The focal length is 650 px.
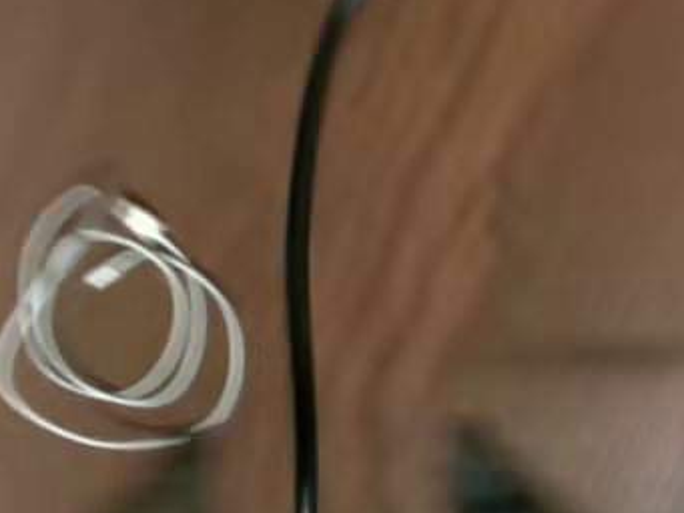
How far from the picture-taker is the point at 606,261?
272mm

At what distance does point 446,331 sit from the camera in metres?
0.291

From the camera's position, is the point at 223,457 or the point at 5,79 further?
the point at 5,79

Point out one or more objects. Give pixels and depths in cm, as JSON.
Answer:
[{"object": "others", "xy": [115, 323], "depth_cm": 34.0}]

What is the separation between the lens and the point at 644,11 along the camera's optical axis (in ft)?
0.872

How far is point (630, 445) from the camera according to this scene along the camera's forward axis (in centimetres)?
27.1

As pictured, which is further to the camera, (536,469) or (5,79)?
(5,79)

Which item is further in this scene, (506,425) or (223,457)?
(223,457)

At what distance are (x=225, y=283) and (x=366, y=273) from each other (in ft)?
0.235

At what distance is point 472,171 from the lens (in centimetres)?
28.7

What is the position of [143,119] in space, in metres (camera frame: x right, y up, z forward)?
(-0.103, 0.071, 0.333)

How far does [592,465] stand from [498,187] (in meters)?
0.123

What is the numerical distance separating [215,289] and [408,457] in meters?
0.122

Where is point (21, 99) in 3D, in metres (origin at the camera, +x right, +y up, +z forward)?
(-0.180, 0.088, 0.355)

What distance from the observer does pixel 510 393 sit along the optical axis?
0.284 metres

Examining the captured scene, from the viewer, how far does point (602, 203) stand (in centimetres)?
27.2

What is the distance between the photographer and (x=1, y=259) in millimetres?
361
